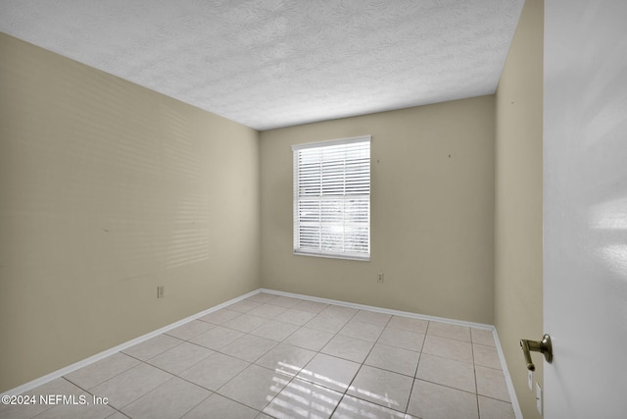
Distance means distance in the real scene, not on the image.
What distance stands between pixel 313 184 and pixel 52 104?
110 inches

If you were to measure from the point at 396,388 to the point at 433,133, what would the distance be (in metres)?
2.63

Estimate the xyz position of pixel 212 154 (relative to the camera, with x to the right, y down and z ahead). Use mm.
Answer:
(-1318, -713, 3592)

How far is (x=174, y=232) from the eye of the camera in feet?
10.2

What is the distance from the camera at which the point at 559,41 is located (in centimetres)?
61

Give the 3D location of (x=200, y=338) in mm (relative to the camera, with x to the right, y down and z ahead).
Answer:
(-1162, 1318, 2838)

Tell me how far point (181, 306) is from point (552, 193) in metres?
3.48

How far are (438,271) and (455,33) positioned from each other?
2392 mm

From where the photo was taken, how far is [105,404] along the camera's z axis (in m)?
1.86

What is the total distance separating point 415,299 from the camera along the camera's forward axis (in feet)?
11.0

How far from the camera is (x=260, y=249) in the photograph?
444cm

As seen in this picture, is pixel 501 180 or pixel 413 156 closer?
pixel 501 180

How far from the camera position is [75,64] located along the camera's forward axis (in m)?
2.30

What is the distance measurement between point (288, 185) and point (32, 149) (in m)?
2.73

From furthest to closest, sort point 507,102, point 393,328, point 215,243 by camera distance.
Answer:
point 215,243, point 393,328, point 507,102

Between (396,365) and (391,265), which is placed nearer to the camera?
(396,365)

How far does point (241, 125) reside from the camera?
406cm

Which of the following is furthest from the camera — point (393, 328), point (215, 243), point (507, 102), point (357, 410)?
point (215, 243)

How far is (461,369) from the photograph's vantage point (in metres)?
2.28

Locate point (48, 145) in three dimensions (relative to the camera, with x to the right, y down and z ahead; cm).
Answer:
(-206, -50, 215)

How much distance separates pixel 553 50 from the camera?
0.65 metres

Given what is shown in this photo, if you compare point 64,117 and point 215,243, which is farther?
point 215,243

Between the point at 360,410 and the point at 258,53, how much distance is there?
2693 millimetres
